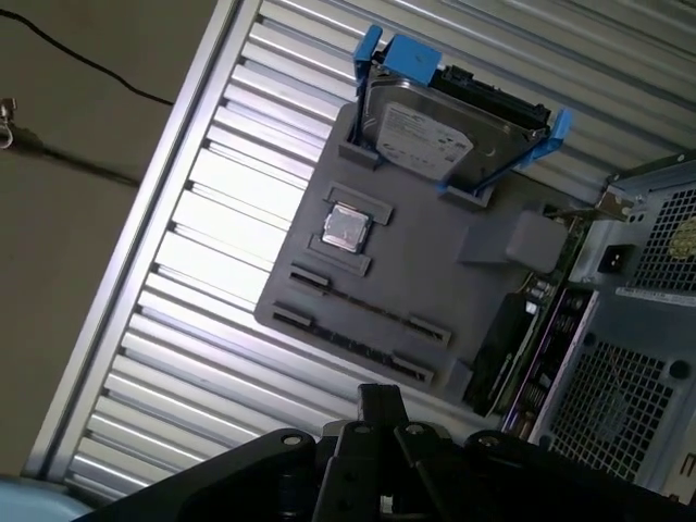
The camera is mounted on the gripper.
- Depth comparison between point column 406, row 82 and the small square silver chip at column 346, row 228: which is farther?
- The small square silver chip at column 346, row 228.
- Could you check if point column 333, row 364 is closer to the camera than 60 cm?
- Yes.
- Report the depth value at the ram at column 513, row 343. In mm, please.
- 301 mm.
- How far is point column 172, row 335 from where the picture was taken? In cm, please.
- 37.7 cm.
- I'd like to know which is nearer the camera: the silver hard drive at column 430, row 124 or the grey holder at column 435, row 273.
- The silver hard drive.
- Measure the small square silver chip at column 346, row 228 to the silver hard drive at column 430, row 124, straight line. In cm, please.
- 12.5 cm.
